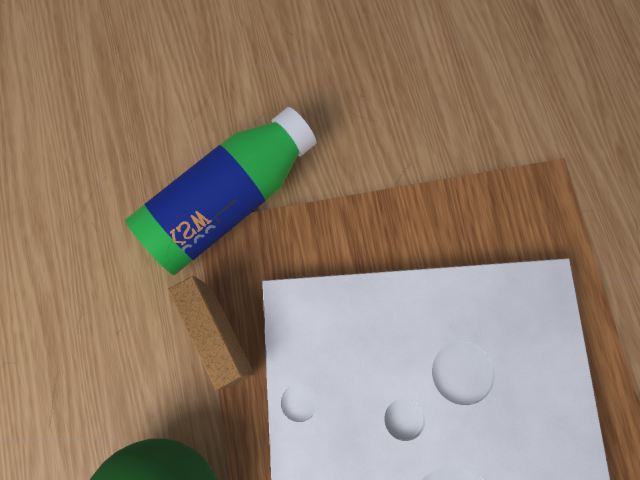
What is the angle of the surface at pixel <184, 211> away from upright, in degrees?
About 78°
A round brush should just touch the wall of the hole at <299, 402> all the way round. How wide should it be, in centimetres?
About 2.2 cm
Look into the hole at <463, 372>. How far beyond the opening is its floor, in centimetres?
About 0.4 cm
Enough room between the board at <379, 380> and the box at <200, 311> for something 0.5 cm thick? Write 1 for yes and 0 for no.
1
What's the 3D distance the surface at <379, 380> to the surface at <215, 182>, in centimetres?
About 15.4 cm
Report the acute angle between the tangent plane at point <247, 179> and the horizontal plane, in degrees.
About 34°
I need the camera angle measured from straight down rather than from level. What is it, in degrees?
About 13°
